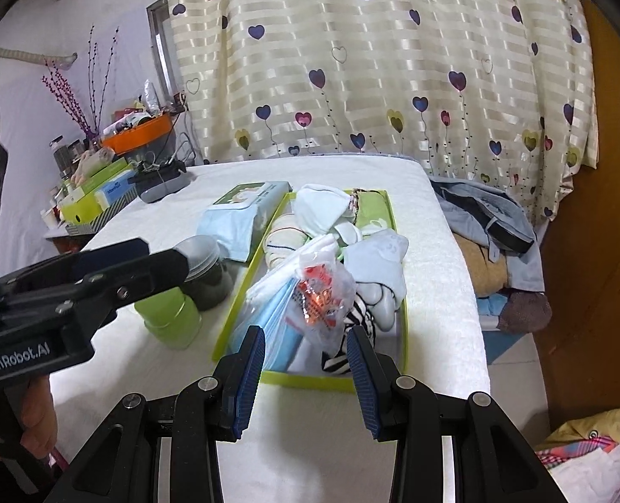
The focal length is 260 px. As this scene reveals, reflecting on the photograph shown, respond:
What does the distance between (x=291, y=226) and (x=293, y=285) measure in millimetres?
97

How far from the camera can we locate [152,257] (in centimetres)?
10.4

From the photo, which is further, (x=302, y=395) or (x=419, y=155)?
(x=419, y=155)

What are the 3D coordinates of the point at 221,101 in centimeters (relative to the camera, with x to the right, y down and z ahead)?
(-26.9, -47.0, 68.0)

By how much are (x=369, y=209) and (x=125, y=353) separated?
34.8cm

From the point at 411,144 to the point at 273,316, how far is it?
724 mm

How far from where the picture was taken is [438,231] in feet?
1.09

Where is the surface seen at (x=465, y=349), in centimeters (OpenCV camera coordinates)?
(14.1, 8.6, 19.3)

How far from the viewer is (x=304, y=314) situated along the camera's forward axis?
0.19 m

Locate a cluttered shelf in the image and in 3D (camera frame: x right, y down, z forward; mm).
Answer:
(106, 183), at (-615, -220, 597)

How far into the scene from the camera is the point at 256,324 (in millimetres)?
204

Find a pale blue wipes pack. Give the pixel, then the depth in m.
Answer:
(242, 212), 0.307 m

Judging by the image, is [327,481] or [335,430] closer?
[327,481]

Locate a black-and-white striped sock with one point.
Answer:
(348,323)

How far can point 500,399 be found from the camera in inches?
25.38

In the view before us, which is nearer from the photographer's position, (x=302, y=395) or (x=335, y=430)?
(x=335, y=430)

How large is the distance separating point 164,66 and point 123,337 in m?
1.03

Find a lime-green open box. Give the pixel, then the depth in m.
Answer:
(312,380), 0.173 m

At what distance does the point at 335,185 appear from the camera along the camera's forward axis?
0.47 m

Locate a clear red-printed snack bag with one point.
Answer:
[322,299]

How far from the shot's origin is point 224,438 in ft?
0.20

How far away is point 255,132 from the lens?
0.75 meters

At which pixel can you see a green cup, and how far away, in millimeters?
(169, 316), 211 millimeters
